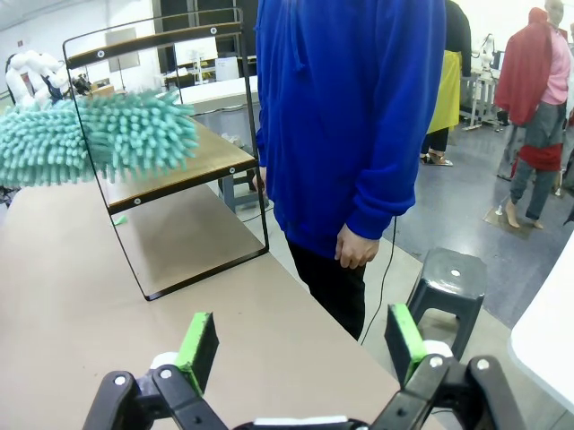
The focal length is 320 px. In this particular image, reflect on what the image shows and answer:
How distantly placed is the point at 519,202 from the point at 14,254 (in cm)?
301.8

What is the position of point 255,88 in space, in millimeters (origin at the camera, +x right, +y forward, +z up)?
(-205, 1911, 855)

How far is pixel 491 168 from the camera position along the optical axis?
273.4 cm

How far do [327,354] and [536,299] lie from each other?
1.093 feet

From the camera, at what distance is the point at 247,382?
32.8 centimetres

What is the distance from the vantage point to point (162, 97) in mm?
342

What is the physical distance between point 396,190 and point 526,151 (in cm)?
187.1

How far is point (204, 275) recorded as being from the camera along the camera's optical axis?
47.5cm

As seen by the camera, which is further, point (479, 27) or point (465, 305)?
point (479, 27)

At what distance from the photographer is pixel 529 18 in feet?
4.289

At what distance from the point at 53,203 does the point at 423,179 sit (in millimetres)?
2634

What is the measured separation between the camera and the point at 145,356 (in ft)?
1.167

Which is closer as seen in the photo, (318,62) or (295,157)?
(318,62)

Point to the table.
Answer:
(82, 296)

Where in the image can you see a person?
(350, 117)

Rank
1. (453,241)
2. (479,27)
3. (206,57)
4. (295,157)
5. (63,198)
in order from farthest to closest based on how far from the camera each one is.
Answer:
(206,57) > (479,27) > (453,241) > (63,198) > (295,157)

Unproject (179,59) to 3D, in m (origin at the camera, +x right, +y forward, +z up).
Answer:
(-1.771, 4.628, 2.696)

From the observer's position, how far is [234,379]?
333 mm

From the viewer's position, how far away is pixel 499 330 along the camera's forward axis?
122.8 cm
